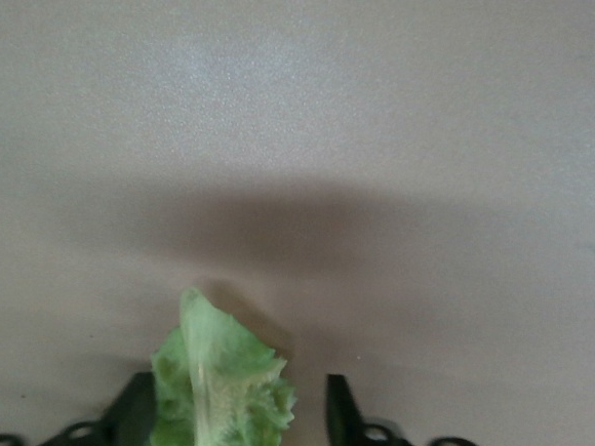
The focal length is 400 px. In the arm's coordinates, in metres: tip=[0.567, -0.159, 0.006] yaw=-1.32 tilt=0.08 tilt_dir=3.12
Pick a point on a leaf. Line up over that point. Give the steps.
Leaf: pixel (215, 419)
Going straight down, the gripper lands at: (243, 392)
Gap right in the picture ≈ -0.009 m
Gap up in the picture ≈ -0.004 m
Picture right, in the arm's axes = (cos(yaw), sin(yaw)) = (cos(-1.32), sin(-1.32)) = (0.248, -0.969)
Picture up, in the arm's axes = (-sin(yaw), cos(yaw)) = (0.969, 0.248)
Move = gap right × picture right + gap up × picture up = -0.009 × (0.248, -0.969) + (-0.004) × (0.969, 0.248) = (-0.006, 0.008) m
Goal = tip + move = (0.567, -0.159) + (-0.006, 0.008) = (0.561, -0.151) m
Length of the move = √((-0.006)² + 0.008²) = 0.010 m
Lined up before the move (within 0.02 m)? 0.010 < 0.02, so yes
